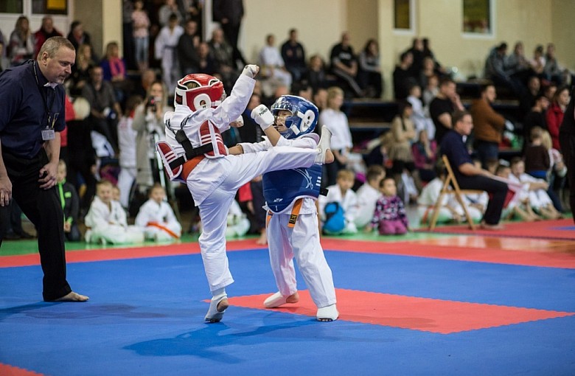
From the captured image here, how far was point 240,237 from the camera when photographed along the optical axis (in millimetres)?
10398

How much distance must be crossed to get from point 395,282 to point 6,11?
10713 mm

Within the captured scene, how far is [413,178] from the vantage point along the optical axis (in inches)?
595

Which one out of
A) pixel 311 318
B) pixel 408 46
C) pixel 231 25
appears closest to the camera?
pixel 311 318

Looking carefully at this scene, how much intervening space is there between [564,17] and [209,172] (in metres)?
18.5

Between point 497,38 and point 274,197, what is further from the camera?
point 497,38

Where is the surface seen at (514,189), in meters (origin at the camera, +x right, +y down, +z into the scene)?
(3.28, 0.02, 11.67)

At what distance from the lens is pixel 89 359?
3939mm

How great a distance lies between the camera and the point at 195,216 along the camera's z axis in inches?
428

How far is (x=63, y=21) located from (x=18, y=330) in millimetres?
11429

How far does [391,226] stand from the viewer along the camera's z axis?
1038 cm

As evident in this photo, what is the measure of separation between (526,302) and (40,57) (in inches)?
144

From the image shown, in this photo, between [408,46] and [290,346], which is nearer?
[290,346]

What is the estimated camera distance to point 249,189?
10312mm

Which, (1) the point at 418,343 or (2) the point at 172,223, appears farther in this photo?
(2) the point at 172,223

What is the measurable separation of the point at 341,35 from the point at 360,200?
23.7ft

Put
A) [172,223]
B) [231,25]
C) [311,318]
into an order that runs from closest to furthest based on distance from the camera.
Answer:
[311,318]
[172,223]
[231,25]

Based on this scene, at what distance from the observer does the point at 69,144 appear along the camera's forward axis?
1137cm

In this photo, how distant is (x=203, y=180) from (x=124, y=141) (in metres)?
7.00

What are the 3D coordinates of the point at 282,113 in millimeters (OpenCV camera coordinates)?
(-31, -481, 5238)

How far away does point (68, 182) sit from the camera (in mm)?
10500

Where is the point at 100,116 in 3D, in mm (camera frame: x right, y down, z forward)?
(-2754, -1048, 11898)

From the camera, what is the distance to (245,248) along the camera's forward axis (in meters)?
9.07
